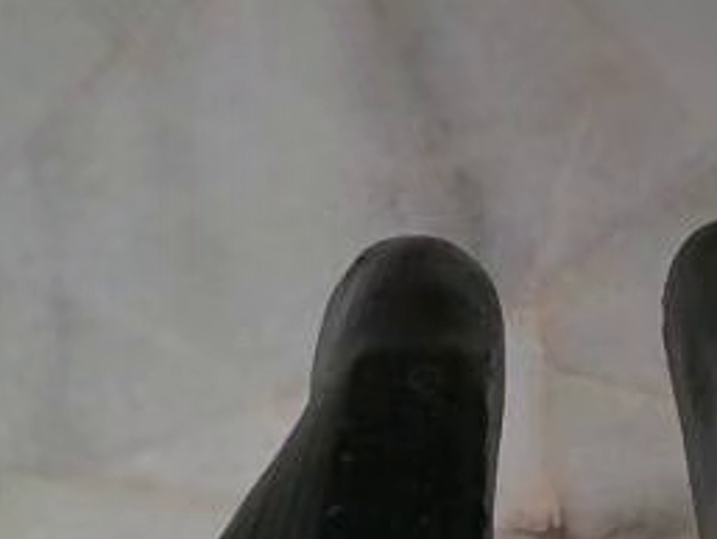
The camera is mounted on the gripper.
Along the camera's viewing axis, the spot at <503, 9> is 28.7 inches out.
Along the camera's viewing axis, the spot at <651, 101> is 27.2 inches out.
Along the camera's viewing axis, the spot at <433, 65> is 28.9 inches out.
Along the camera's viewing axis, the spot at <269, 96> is 30.1 inches out.
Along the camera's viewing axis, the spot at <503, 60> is 28.5 inches out.
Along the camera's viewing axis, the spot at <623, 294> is 26.5 inches out.
